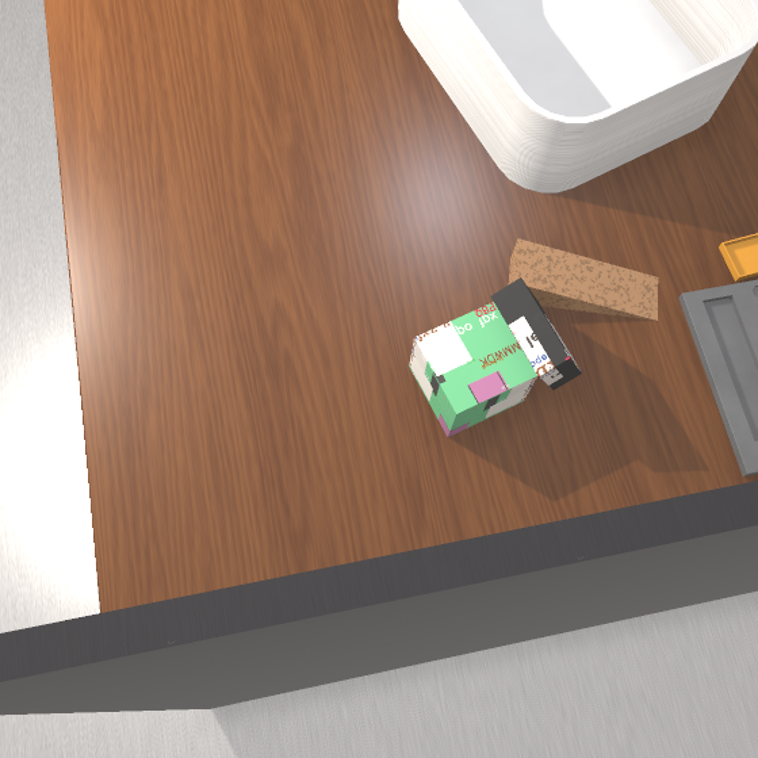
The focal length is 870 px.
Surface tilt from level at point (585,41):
0°
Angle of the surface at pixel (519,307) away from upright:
66°
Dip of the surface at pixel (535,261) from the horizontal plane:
15°
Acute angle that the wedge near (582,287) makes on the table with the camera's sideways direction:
7°
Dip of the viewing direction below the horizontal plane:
69°
